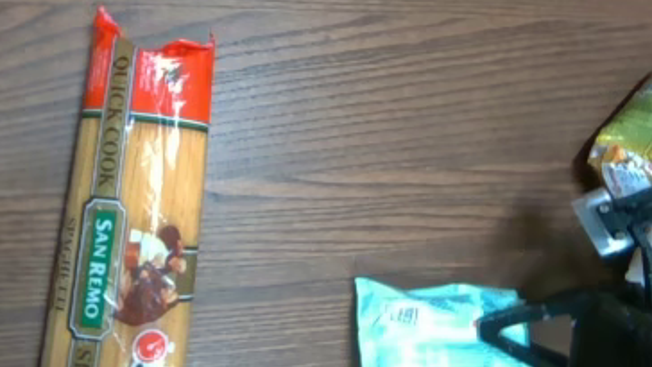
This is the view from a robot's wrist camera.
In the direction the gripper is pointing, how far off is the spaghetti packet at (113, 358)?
~16.4 cm.
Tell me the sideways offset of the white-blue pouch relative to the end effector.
Right 11.7 cm.
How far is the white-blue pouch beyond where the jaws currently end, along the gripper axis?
~21.5 cm.
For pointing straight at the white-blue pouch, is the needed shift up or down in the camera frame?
Down.
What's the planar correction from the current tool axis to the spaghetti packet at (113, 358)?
Left 8.1 cm, down 19.3 cm.
